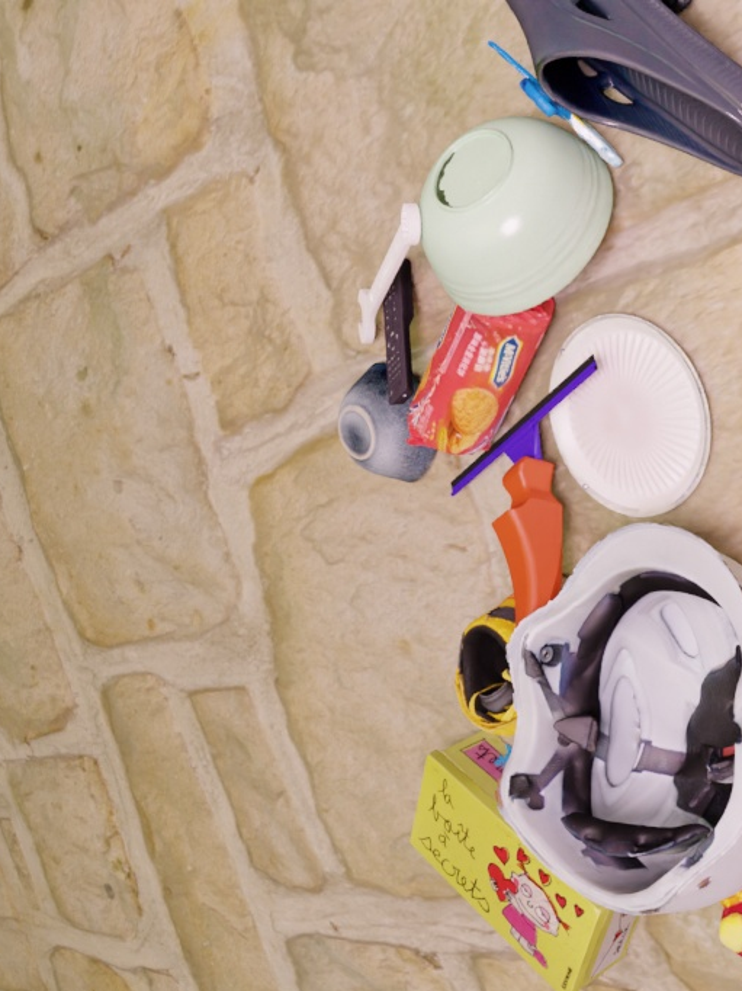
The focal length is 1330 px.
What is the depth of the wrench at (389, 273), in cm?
107.6
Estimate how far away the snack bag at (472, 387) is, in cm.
106.7
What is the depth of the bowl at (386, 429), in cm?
119.3
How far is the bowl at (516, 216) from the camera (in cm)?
95.5
